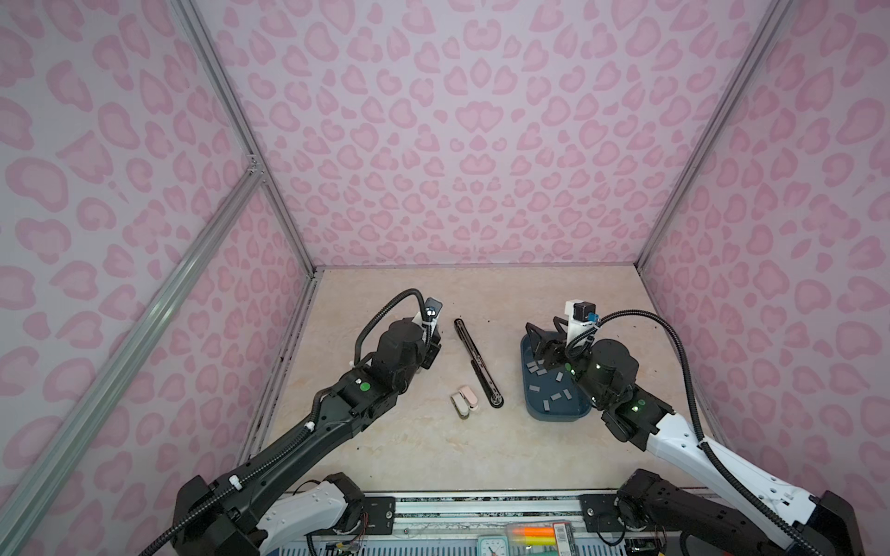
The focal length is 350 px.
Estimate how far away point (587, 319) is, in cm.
62.3
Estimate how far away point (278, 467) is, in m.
0.437
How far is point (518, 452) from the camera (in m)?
0.835
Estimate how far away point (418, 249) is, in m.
1.216
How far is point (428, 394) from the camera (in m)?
0.931
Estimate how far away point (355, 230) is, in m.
1.157
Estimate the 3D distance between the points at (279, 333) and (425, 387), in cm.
51.6
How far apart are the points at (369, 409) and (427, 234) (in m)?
0.756
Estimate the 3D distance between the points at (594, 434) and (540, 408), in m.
0.139
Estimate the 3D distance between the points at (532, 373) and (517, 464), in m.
0.244
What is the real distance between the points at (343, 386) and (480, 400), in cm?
47.4
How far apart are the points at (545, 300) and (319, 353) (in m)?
0.725
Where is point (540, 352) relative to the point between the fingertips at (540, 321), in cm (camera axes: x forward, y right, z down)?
-7.9, -1.9, 5.3
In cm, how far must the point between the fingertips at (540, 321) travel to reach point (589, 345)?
10.9
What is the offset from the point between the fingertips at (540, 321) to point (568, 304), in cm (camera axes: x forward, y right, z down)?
-10.2, 2.7, -3.9
